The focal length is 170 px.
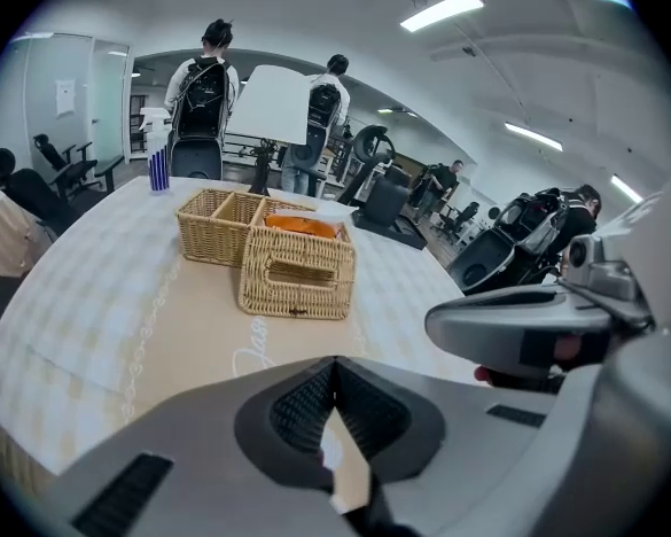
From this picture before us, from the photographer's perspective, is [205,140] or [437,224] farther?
[437,224]

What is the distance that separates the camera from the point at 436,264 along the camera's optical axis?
0.614 m

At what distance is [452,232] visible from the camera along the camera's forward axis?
3.749 m

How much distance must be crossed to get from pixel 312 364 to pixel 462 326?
0.086 meters

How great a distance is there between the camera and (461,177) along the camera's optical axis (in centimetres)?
394.1

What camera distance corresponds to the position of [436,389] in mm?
55

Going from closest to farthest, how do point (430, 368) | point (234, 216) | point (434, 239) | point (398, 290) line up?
point (430, 368), point (234, 216), point (398, 290), point (434, 239)

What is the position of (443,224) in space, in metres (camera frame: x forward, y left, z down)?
(4.117, -2.860, -1.191)

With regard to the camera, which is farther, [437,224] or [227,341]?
[437,224]

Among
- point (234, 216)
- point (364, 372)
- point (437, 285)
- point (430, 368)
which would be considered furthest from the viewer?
point (437, 285)

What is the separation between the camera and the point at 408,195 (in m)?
0.587

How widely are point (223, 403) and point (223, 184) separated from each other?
0.681m

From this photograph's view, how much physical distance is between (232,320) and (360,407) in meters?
0.213

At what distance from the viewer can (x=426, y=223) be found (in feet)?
14.214

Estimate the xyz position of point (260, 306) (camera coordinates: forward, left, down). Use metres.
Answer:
(0.236, 0.108, 0.056)

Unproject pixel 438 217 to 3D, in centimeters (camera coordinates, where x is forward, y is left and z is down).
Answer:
(428.4, -284.0, -142.5)

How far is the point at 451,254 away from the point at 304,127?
3872mm

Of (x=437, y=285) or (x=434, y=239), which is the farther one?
(x=434, y=239)

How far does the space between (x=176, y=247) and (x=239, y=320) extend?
209mm

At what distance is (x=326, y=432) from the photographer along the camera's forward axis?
155 millimetres

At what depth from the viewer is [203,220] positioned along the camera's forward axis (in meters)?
0.219

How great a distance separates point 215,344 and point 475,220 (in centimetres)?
505.2

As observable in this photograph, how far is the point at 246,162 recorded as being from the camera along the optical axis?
2.815 meters
